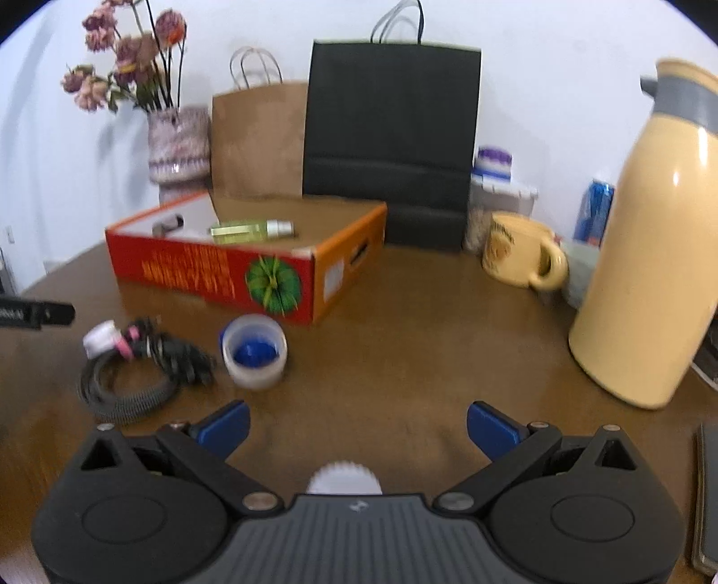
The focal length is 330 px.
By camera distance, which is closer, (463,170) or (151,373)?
(151,373)

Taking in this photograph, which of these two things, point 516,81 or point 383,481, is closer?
point 383,481

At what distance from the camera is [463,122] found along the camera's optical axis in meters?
0.392

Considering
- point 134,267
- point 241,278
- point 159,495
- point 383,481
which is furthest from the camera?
point 134,267

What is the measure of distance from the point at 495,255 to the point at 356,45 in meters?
0.375

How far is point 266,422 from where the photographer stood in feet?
0.678

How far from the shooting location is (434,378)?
253 millimetres

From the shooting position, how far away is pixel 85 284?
1.186 ft

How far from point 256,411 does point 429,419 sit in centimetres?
11.7

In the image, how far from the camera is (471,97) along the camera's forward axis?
37.0cm

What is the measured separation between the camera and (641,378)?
209mm

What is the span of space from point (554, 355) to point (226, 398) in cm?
29.2

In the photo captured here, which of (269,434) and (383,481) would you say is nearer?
(383,481)

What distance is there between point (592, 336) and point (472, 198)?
292mm

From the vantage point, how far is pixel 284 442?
195mm

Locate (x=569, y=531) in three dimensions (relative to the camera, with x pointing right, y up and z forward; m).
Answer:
(0.037, -0.036, 0.041)

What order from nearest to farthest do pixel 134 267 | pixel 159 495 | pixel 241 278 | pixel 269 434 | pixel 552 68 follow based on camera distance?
1. pixel 159 495
2. pixel 269 434
3. pixel 241 278
4. pixel 134 267
5. pixel 552 68

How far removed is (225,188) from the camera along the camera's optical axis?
0.565 metres

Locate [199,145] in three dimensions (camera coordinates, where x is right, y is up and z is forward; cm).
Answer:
(-30.2, 33.7, 51.0)

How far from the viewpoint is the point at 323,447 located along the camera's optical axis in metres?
0.194

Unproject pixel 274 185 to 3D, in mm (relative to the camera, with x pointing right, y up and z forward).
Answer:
(-149, 241, 532)

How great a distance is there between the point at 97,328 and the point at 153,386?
143 millimetres

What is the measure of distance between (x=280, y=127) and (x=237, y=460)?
1.715 feet
